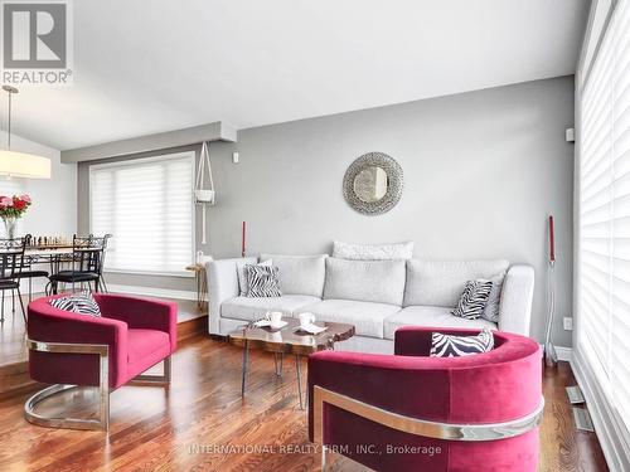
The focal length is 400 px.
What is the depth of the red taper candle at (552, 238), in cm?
341.8
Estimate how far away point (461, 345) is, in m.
1.637
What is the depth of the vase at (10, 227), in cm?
447.3
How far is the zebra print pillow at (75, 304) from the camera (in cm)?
264.1
